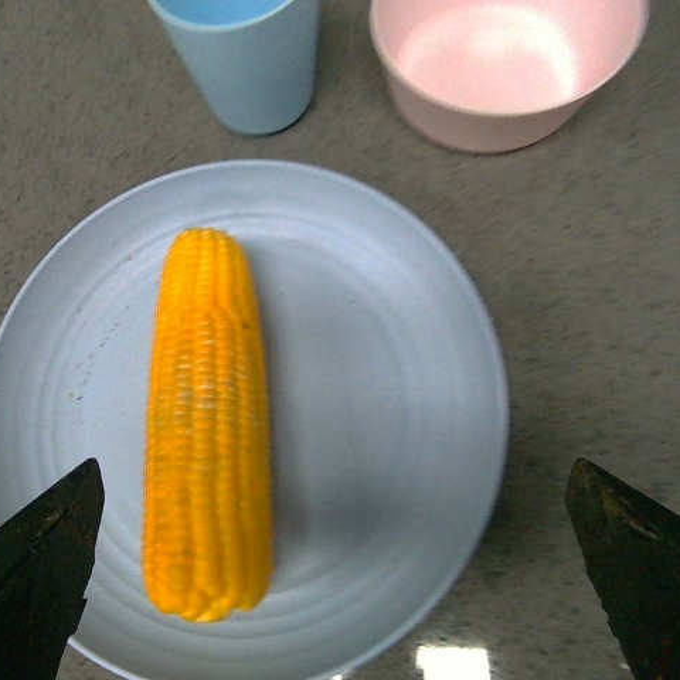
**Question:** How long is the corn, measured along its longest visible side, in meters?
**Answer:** 0.153 metres

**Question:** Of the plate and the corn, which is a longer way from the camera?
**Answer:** the plate

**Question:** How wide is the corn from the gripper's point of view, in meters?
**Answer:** 0.046 metres

